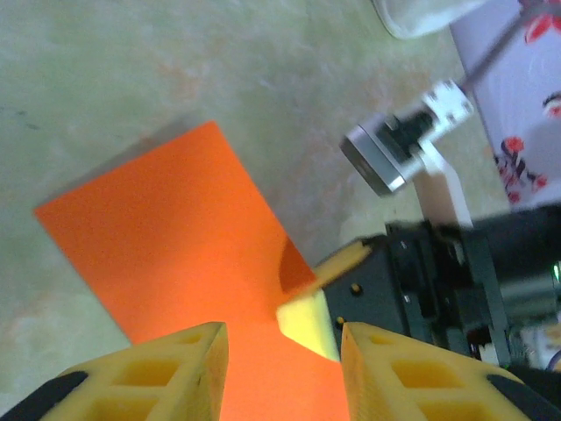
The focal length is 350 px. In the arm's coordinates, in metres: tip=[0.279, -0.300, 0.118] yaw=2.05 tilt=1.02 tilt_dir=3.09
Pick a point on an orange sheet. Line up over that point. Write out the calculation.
Orange sheet: pixel (173, 239)
Going straight down, the gripper lands at: (152, 317)
Offset right in the picture ≈ 0.004 m
Offset up in the picture ≈ 0.040 m
Picture right, in the arm's axes = (cos(yaw), sin(yaw)) = (cos(2.05), sin(2.05)) = (-0.461, 0.887)
Picture up, in the arm's axes = (-sin(yaw), cos(yaw)) = (-0.887, -0.461)
Move = offset right × picture right + offset up × picture up = 0.004 × (-0.461, 0.887) + 0.040 × (-0.887, -0.461) = (-0.037, -0.015) m
New position = tip + move = (0.279, -0.300) + (-0.037, -0.015) = (0.242, -0.315) m
Distance to move = √((-0.037)² + (-0.015)²) = 0.040 m
Lined up before moving (within 0.02 m)? 0.040 ≥ 0.02, so no
